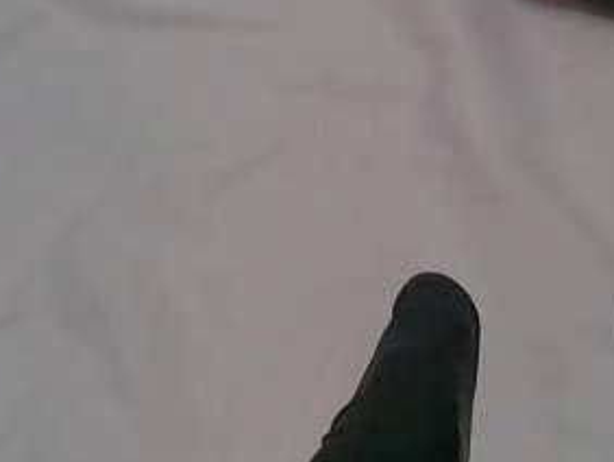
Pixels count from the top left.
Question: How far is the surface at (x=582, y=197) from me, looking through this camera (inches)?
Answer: 16.4 inches

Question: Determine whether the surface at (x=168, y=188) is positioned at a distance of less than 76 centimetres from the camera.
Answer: yes

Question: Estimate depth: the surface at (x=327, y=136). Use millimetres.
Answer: 476 millimetres

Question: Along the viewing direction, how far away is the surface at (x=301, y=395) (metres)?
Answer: 0.394 metres

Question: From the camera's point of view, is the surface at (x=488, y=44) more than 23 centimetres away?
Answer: yes

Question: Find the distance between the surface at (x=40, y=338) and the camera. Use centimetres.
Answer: 44.1 centimetres

